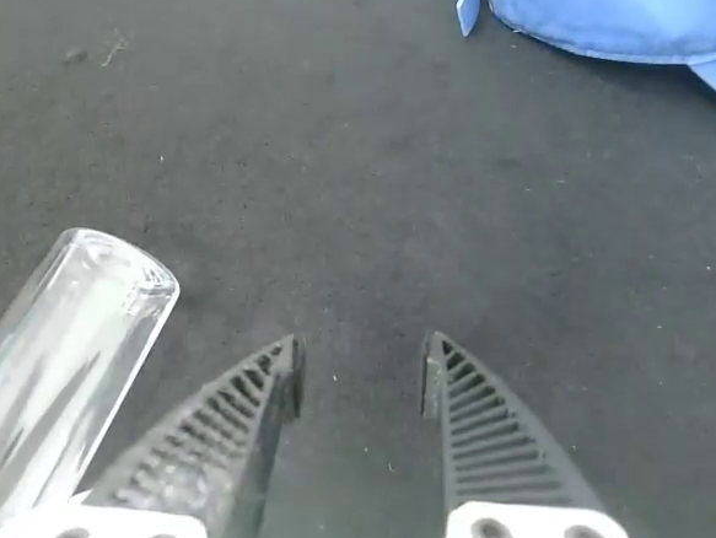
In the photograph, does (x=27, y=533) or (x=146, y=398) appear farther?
(x=146, y=398)

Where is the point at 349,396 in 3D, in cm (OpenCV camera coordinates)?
(-0.3, 4.2, 18.4)

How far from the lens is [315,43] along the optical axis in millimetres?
251

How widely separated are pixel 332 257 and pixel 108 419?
0.301 feet

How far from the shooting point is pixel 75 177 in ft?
0.725

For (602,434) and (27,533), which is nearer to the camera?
(27,533)

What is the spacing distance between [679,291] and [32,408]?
0.707 ft

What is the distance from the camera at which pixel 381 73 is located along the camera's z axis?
243mm

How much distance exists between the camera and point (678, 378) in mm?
185

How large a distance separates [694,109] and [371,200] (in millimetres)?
139

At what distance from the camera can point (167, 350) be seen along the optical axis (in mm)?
190

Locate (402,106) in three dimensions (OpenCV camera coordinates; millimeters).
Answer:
(19, -69, 235)

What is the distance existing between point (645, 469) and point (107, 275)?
17.9cm

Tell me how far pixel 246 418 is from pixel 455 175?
14.7 centimetres

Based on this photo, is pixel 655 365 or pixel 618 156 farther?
pixel 618 156

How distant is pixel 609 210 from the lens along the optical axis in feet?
0.697

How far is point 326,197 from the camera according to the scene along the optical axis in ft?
0.710

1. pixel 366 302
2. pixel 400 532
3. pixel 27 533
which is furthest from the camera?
pixel 366 302

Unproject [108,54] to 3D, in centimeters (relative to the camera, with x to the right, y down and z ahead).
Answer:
(-11.3, -9.7, 24.9)

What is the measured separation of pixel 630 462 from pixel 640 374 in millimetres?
29

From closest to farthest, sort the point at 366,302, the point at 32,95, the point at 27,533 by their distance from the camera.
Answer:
the point at 27,533 < the point at 366,302 < the point at 32,95

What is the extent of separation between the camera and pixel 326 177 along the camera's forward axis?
0.723 ft

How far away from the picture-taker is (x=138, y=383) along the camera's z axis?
0.607 feet
